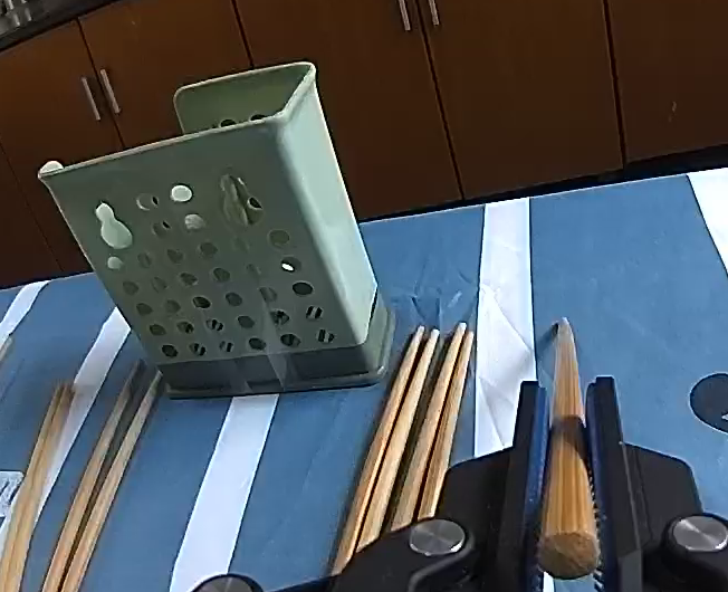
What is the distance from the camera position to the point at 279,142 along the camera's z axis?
0.258m

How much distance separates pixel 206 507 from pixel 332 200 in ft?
0.495

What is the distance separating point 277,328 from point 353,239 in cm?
5.5

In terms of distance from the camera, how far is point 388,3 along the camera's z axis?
1301 millimetres

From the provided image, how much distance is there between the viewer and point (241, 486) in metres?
0.309

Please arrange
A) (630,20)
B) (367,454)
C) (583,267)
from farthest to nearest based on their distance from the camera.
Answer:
(630,20) → (583,267) → (367,454)

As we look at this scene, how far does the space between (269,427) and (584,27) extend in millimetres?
1222

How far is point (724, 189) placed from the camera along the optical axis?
1.215 ft

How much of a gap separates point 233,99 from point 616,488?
271 mm

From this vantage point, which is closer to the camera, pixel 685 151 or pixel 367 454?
pixel 367 454

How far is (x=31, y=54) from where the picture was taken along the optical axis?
143.5 cm

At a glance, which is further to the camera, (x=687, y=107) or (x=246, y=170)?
(x=687, y=107)

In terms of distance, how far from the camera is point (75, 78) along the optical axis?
146.3cm

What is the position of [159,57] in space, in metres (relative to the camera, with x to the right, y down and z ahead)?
(-0.477, -0.497, 1.417)

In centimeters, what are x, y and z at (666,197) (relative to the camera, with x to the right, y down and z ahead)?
(18.0, -5.9, 38.2)

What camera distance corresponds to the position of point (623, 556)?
7.6cm

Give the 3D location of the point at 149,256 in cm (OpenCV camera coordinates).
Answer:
(-10.1, -1.6, 31.1)

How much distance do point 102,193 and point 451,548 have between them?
25.5 cm

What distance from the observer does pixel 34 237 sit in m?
1.755

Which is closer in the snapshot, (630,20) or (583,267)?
(583,267)

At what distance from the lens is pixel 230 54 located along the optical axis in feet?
4.590

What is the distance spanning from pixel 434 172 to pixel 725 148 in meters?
0.696

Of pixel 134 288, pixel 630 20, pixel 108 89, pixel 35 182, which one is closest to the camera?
pixel 134 288
